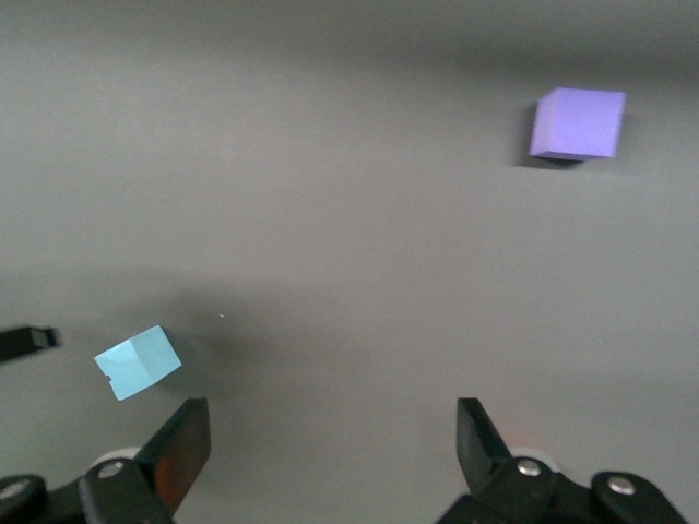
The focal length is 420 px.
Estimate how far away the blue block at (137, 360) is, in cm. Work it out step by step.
Actual size ≈ 6.3 cm
Edge pixels: (126, 341), (151, 385)
Apparent size = √((151 − 126)² + (385 − 341)²) = 51 px
Depth = focal length × actual size ÷ apparent size = 420 × 6.3 ÷ 51 = 51.9 cm
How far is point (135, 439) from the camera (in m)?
0.59
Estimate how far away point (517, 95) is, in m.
0.46
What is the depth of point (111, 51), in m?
0.50
